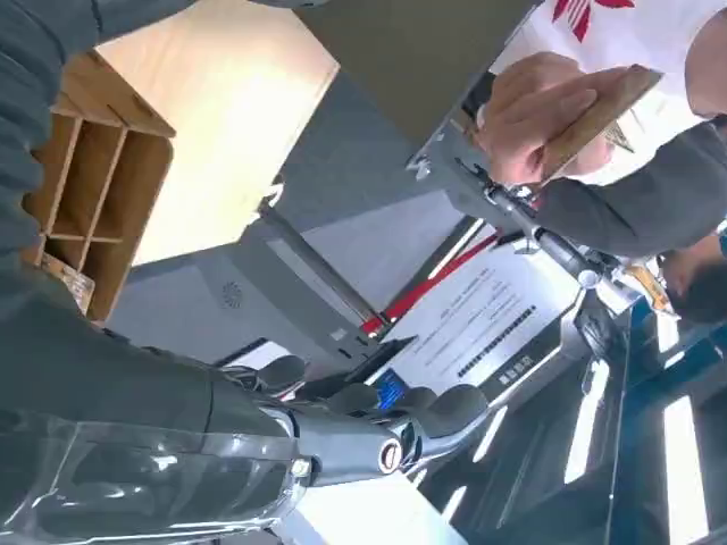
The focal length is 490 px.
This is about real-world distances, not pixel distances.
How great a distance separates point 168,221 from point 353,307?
4.928ft

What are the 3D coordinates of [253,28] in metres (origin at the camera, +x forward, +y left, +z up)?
(0.509, 0.113, 0.252)

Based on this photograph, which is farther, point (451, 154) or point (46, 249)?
point (451, 154)

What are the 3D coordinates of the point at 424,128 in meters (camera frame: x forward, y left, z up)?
(0.382, -0.047, 0.112)

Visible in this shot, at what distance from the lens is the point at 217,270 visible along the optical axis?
5.467 ft

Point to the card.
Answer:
[595, 111]

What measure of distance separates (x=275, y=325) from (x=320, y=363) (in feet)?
0.653

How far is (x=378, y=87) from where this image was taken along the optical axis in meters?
0.415

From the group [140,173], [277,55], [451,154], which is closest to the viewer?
[140,173]

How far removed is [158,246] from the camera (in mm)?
660

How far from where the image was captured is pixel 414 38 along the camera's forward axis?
1.284ft

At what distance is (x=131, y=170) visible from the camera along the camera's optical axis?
1.184 ft

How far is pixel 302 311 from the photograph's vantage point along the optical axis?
62.45 inches

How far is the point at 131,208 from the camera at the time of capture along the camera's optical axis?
370 mm

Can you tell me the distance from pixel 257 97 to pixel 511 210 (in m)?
1.767

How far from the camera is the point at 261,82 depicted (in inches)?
22.84

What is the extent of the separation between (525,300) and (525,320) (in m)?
0.299

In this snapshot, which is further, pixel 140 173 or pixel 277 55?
pixel 277 55
